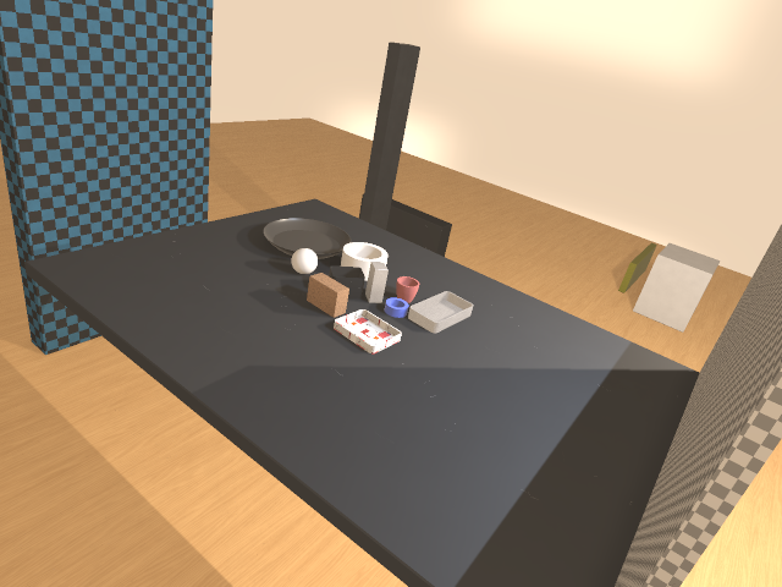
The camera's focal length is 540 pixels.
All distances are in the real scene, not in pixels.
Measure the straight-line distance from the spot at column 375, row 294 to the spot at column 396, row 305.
0.049 m

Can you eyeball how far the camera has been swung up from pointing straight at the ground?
62°

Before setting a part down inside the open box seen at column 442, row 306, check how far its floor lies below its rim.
0.022 m

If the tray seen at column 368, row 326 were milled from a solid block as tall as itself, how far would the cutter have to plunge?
0.014 m

